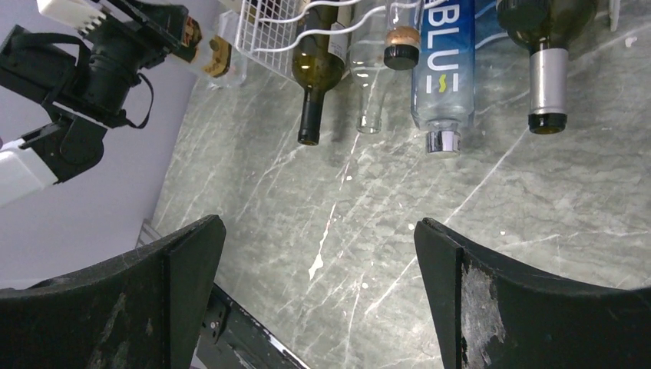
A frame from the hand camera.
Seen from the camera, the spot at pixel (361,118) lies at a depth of 42.5 cm.
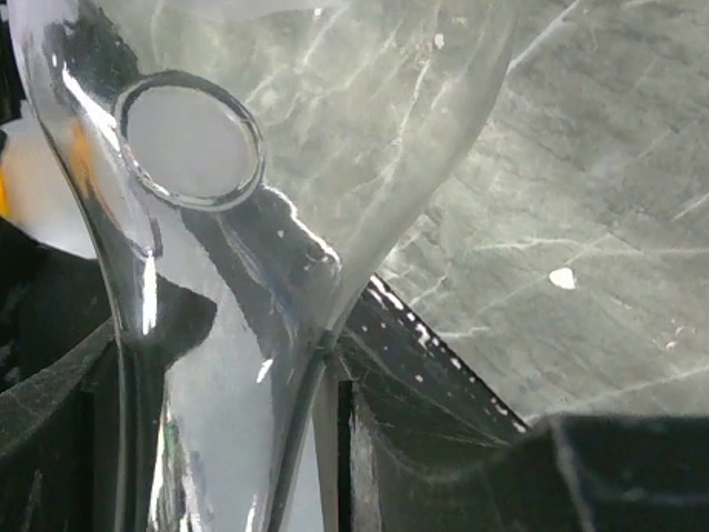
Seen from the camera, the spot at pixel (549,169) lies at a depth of 26.2 cm.
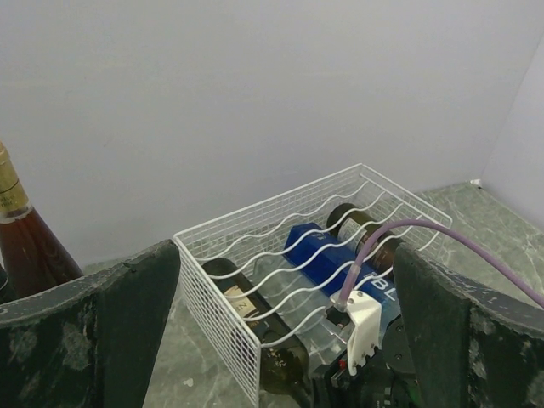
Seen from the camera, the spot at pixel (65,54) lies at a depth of 47.7 cm.
